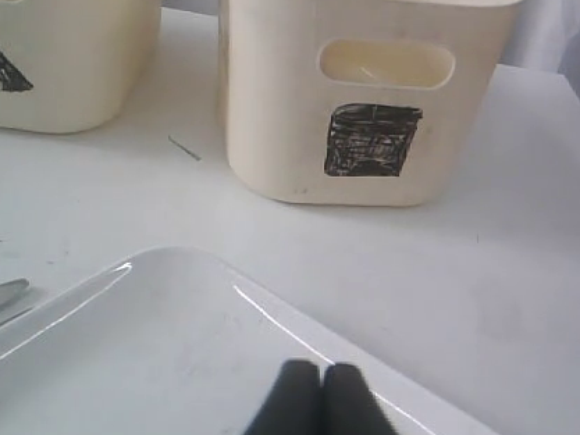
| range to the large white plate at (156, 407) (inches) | 11.5 |
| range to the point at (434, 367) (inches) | 13.0 |
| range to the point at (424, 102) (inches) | 14.8 |
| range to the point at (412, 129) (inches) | 15.4 |
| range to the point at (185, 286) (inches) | 13.9 |
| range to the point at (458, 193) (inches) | 18.5 |
